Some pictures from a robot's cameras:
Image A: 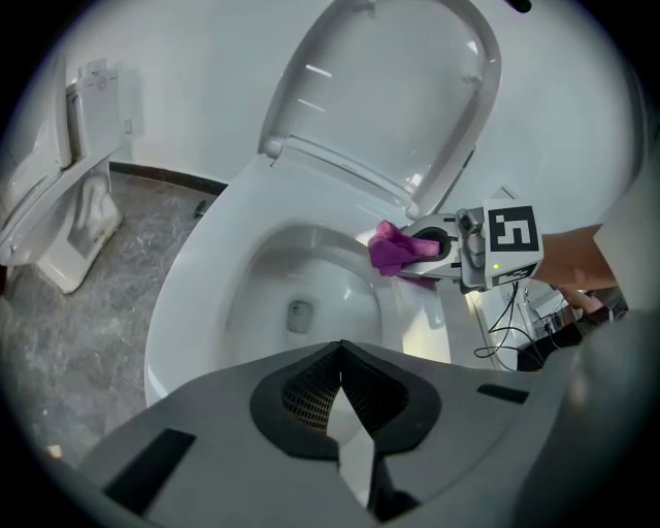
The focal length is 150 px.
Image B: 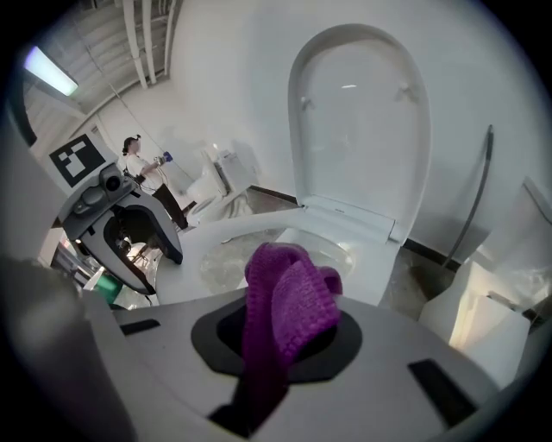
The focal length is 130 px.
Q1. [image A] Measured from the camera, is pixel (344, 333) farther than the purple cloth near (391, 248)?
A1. Yep.

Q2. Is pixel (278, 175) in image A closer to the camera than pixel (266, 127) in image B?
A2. Yep.

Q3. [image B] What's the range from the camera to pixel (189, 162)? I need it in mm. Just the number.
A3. 2177

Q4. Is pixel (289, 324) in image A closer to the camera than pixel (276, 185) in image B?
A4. Yep.

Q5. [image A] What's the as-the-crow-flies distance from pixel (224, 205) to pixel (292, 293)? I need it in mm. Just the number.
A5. 295

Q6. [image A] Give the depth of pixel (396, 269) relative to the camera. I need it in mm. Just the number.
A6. 202

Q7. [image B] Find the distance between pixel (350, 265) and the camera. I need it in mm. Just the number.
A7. 338

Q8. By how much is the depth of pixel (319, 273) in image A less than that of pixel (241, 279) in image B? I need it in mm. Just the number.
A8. 552

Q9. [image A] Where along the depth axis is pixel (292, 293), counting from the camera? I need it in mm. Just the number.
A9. 415

